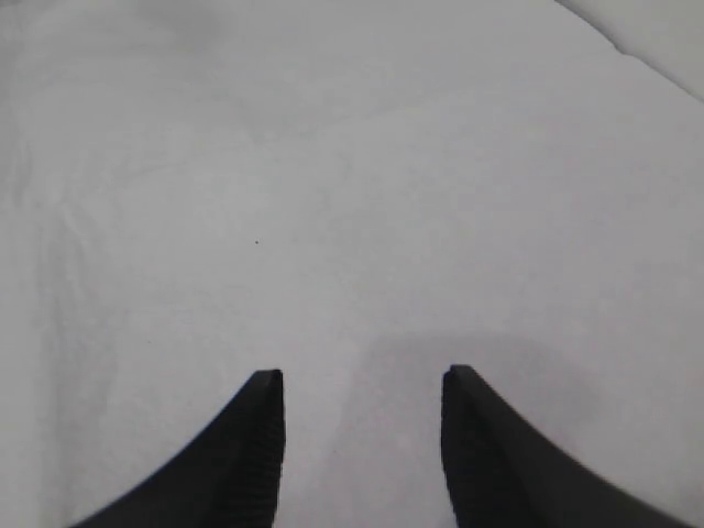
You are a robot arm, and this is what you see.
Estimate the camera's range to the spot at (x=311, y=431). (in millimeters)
~204 mm.
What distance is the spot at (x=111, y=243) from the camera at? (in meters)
~0.263 m.
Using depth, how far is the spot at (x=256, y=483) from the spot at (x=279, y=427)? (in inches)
~0.8 in.
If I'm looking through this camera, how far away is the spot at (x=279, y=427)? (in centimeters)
~11.4 cm.
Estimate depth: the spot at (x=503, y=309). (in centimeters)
~24.0 cm.
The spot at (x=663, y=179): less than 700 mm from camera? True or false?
True.
